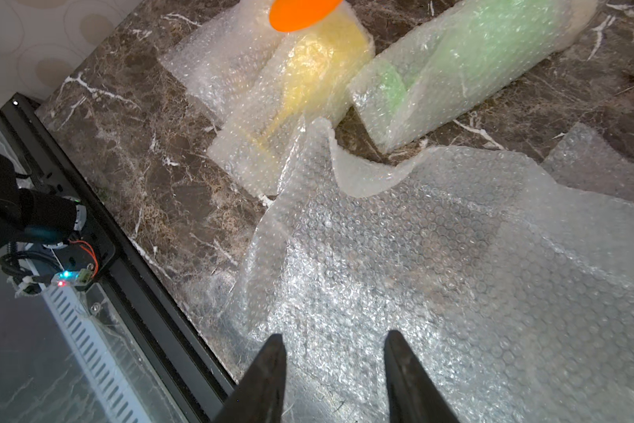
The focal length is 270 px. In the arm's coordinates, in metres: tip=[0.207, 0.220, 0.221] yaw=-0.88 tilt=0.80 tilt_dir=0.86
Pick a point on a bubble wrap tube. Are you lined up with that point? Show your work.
Bubble wrap tube: at (458, 58)
Spot straight below the gripper: (368, 309)
Gap right in the picture: about 0.101 m
Gap up in the picture: about 0.226 m
Picture right, in the arm's axes = (cos(yaw), sin(yaw)) = (cos(-0.88), sin(-0.88)) = (0.637, -0.771)
Picture up, in the arm's axes = (-sin(yaw), cos(yaw)) = (0.771, 0.637)
Move = gap right * picture right + gap up * picture up = 0.101 * (0.637, -0.771) + 0.226 * (0.771, 0.637) = (0.239, 0.066) m
New position = tip + move = (0.207, 0.220) + (0.239, 0.066) = (0.446, 0.286) m
Distance to move = sqrt(0.239^2 + 0.066^2) = 0.248 m
Lined up (within 0.02 m)? 0.248 >= 0.02, so no
